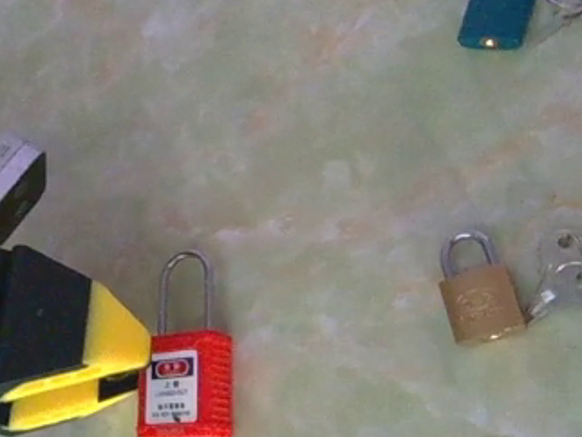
A person stands across from the camera looking straight at it. To that person, is the brass padlock at (479, 295) on the left or right side of the red padlock at (185, 385)?
left

Name the side of the red padlock at (185, 385) where the small silver key at (568, 284) isn't, left or right.
left

If you nudge a selection box from the brass padlock at (479, 295) to the small silver key at (568, 284) on this image using arrow keys, do you press left or right?
right

If this photo were flipped upside down, would the blue padlock at (499, 9) appear below the small silver key at (568, 284)?
yes

In an upside-down mirrored copy of this picture, flipped only top to bottom, which half holds the blue padlock at (499, 9): right or left?
right

